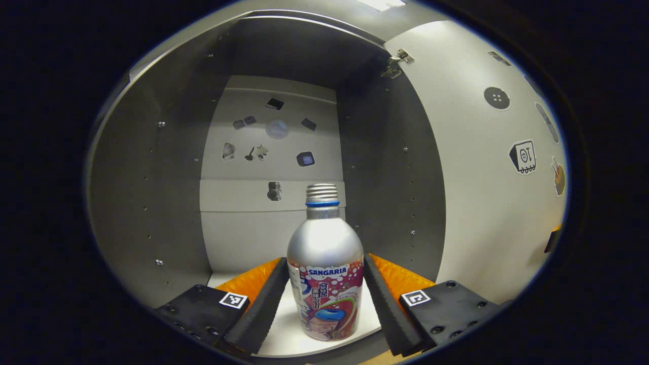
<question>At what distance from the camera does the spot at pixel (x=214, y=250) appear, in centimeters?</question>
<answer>24.8 cm</answer>
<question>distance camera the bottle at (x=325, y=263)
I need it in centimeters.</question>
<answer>10.1 cm</answer>
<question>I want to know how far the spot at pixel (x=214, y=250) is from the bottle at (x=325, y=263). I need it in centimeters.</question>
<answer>28.0 cm</answer>
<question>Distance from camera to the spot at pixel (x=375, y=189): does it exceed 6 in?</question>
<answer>yes</answer>
